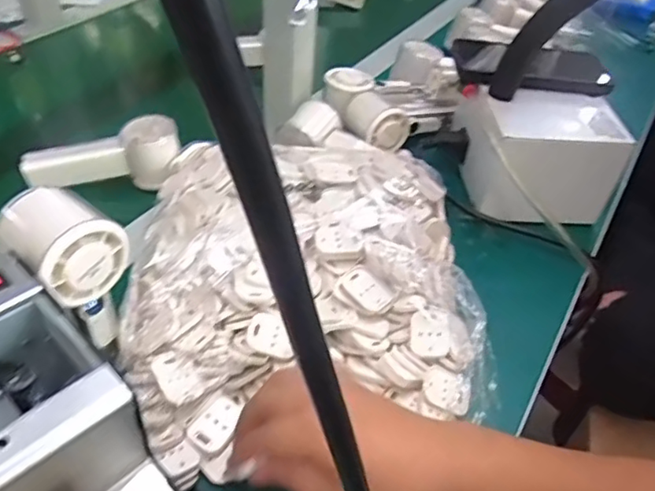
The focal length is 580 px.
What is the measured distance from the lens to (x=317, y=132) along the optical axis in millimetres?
634

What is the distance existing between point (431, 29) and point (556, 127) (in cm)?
59.8

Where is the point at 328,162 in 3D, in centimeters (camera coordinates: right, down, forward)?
(0.1, -7.8, 54.8)

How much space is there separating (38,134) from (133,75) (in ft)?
0.770

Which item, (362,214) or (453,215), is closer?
(362,214)

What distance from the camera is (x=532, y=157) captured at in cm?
53.6

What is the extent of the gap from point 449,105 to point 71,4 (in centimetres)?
58.0

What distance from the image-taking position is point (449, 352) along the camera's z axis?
1.456 feet

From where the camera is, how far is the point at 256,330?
431mm

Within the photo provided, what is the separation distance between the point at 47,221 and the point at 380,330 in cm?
24.7

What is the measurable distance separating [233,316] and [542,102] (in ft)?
1.215

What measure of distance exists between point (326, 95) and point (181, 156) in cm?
18.8

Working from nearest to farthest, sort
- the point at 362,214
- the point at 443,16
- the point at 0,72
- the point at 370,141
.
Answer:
the point at 362,214, the point at 370,141, the point at 0,72, the point at 443,16

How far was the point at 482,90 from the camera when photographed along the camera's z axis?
58.3cm

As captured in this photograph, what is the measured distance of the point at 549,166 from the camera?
0.540m

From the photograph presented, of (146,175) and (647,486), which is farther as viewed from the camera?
(146,175)

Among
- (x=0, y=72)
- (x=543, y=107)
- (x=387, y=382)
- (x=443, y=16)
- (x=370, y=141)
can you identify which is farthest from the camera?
(x=443, y=16)

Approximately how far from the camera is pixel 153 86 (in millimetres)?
1138

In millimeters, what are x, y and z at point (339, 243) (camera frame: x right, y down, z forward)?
(10, -2, 481)

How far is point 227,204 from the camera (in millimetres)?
514

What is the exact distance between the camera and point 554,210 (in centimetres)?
58.4

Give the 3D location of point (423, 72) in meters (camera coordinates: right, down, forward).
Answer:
(0.117, -0.212, 0.713)

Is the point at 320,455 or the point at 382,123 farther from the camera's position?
the point at 382,123
